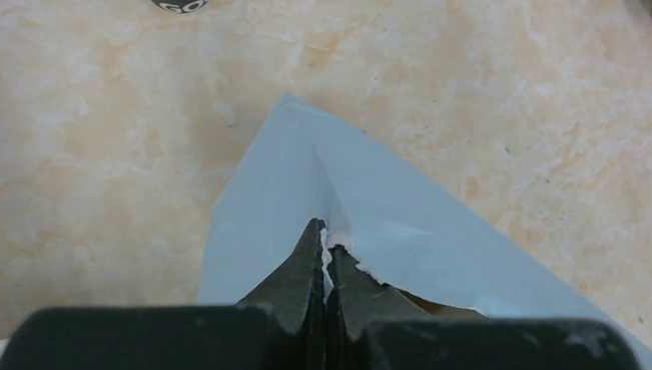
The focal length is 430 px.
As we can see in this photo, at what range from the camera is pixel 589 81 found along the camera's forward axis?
48.3 cm

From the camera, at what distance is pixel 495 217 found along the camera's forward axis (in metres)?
0.45

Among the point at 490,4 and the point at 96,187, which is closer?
the point at 96,187

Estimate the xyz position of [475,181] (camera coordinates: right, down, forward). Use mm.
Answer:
(154, -3, 448)

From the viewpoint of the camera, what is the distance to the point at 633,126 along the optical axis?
48.8cm

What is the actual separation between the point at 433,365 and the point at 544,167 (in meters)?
0.49

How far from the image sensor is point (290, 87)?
1.387ft

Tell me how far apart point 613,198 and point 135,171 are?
0.50 meters

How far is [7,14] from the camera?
383 millimetres

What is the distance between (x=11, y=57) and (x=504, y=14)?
0.49 metres

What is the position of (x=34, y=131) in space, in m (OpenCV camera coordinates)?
(-0.258, -0.047, 0.379)

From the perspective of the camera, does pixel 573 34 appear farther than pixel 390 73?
Yes

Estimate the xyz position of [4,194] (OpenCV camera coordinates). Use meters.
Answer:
(-0.277, 0.008, 0.370)

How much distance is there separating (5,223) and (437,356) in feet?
1.45

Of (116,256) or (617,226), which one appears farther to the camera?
(617,226)

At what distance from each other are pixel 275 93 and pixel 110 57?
0.15 metres

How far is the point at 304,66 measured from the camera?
42.7cm

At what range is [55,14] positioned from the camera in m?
0.39

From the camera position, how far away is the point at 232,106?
411mm

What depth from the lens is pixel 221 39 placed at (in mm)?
415

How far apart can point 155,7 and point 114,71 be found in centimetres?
7.3
